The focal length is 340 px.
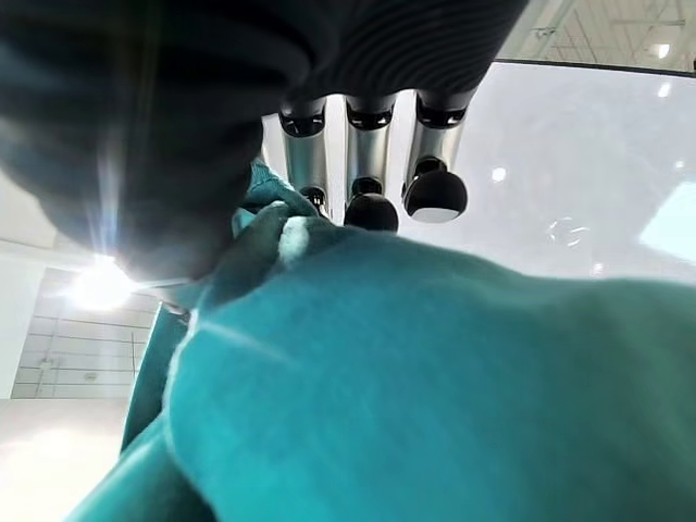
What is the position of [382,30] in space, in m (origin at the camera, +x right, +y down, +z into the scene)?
(0.009, -0.043, 0.060)

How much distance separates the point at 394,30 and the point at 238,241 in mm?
47

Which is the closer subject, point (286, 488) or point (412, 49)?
point (286, 488)

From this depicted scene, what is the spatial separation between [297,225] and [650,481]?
0.06 m

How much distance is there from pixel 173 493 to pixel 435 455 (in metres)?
0.03

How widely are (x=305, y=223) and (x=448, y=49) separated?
0.04 metres

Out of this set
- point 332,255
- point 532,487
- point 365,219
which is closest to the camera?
point 532,487

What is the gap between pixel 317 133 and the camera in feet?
0.44

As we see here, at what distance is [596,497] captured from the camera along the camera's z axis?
0.120 feet

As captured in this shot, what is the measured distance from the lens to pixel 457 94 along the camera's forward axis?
9.6 cm

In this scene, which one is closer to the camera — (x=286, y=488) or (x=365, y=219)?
(x=286, y=488)

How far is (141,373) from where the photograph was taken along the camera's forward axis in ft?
0.20

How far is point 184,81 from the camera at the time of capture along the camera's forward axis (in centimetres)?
4.2

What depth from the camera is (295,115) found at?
0.408 ft

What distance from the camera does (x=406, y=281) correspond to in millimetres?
51

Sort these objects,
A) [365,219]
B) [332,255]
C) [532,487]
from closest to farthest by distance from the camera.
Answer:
[532,487]
[332,255]
[365,219]

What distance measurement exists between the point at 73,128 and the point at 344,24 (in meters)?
0.04

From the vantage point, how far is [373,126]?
129 mm

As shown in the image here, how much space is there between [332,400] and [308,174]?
10.9cm

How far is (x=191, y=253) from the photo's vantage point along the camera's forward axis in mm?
66

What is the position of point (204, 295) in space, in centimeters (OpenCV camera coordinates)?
(-2.3, 0.3, 6.4)

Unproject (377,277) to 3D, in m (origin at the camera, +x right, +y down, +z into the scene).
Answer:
(0.007, 0.000, 0.052)

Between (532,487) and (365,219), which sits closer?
(532,487)
